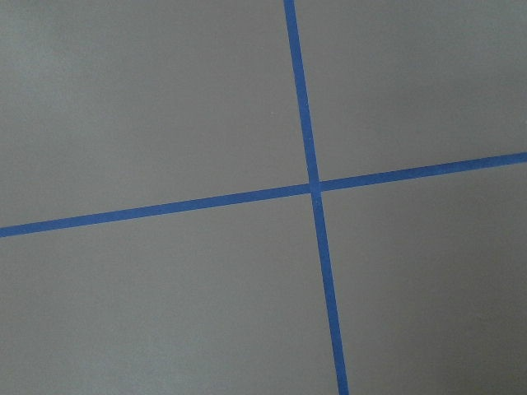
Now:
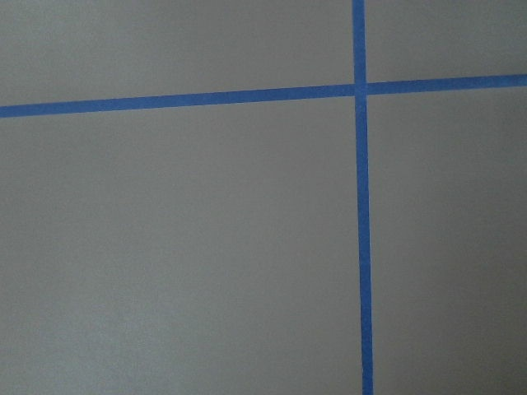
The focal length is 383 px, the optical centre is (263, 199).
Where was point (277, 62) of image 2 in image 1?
[241, 170]
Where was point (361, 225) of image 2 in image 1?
[329, 304]
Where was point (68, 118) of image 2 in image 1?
[68, 231]
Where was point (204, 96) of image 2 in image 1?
[182, 204]
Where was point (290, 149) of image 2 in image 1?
[260, 242]
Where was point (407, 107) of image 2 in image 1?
[356, 199]
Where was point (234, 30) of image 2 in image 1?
[203, 147]
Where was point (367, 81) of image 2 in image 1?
[320, 180]
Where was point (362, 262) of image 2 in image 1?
[334, 337]
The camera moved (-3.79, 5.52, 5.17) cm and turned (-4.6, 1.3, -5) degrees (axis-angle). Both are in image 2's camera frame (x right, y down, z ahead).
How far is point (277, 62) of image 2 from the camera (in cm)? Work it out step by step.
Same point in image 1: (241, 170)
Lens distortion: small
Corrected for the turn = (241, 170) rotated by (4.6, -1.3, 5) degrees = (236, 137)
Parallax in y = 137 - 62 = 75 px
Pixels from centre = 137 - 199 = -62 px
Depth = (focal length * move down - pixels from centre * move ahead) / parallax = (383 * 5.52 - (-62) * 5.17) / 75 = (2114.16 - (-320.54)) / 75 = 2434.7 / 75 = 32.5 cm
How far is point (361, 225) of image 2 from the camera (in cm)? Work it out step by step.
Same point in image 1: (329, 304)
Lens distortion: small
Corrected for the turn = (329, 304) rotated by (4.6, -1.3, 5) degrees = (311, 276)
Parallax in y = 276 - 225 = 51 px
Pixels from centre = 276 - 199 = 77 px
Depth = (focal length * move down - pixels from centre * move ahead) / parallax = (383 * 5.52 - 77 * 5.17) / 51 = (2114.16 - 398.09) / 51 = 1716.07 / 51 = 33.6 cm
